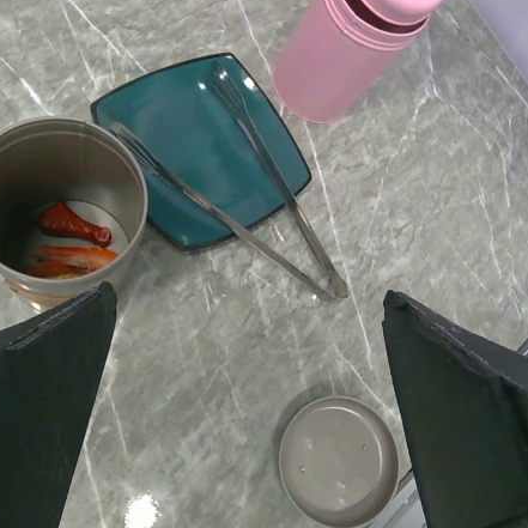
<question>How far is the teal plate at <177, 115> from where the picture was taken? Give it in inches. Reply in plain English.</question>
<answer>18.7 inches from the camera.</answer>
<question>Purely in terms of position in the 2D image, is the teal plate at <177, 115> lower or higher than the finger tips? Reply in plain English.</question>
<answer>In the 2D image, the teal plate at <177, 115> appears higher than the finger tips.</answer>
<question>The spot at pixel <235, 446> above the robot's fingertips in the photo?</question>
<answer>No.</answer>
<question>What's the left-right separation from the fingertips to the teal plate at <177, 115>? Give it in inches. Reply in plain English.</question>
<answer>Just about 3.5 inches to the left.</answer>
